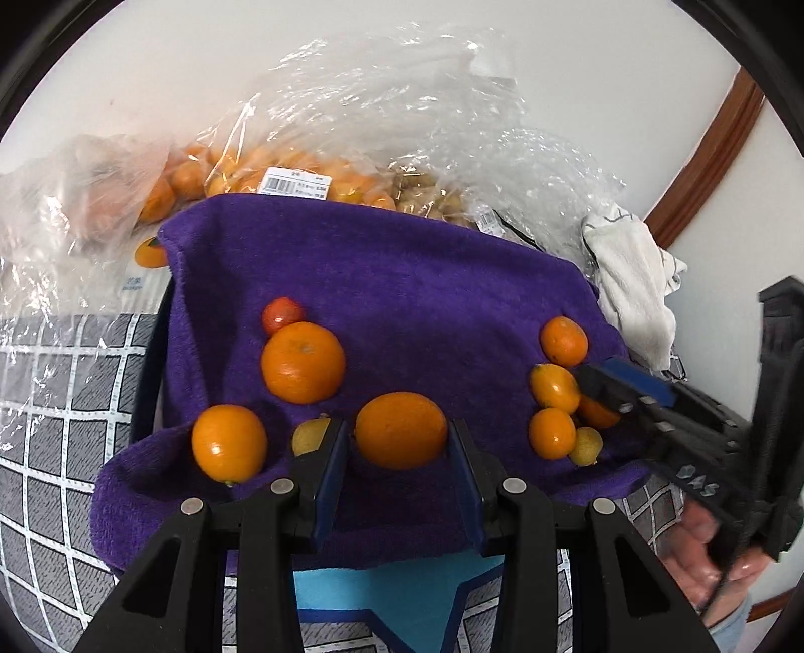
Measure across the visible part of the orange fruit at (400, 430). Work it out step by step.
True size ≈ 3.1 cm
Opposite edges: (400, 392), (400, 469)
Size in pixels = 469 − 392 = 77 px
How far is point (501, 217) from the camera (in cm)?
26.5
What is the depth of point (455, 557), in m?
0.131
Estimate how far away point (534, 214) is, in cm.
31.7
